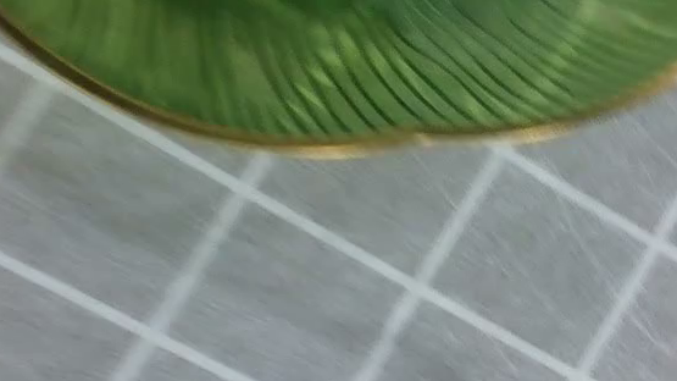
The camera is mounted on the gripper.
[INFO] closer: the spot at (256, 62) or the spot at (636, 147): spot at (256, 62)
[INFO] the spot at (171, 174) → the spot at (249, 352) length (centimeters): 4.3
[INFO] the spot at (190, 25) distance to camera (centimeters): 23.6
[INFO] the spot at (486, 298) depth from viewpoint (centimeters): 26.2
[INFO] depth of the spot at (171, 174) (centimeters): 25.0
